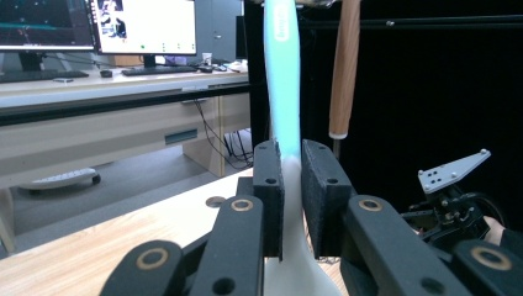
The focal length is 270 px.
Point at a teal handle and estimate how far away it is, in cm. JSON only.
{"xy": [280, 21], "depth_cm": 11.6}
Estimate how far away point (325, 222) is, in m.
0.08
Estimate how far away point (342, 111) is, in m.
0.22
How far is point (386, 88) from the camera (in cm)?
99.0
